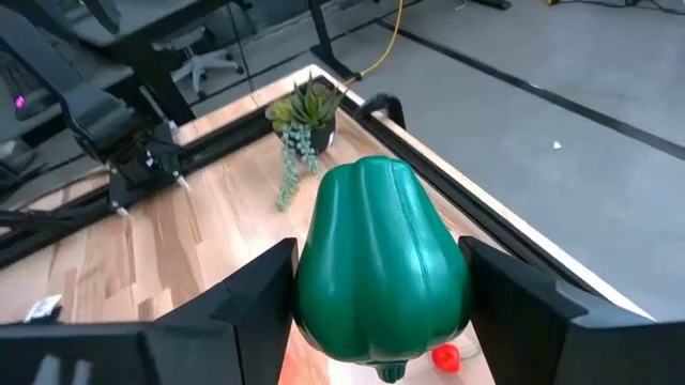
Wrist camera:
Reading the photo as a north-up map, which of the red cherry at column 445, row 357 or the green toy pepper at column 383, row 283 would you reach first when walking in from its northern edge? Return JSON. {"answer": "the green toy pepper"}
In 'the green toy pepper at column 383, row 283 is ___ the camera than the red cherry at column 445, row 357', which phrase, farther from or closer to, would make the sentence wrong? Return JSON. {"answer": "farther from"}
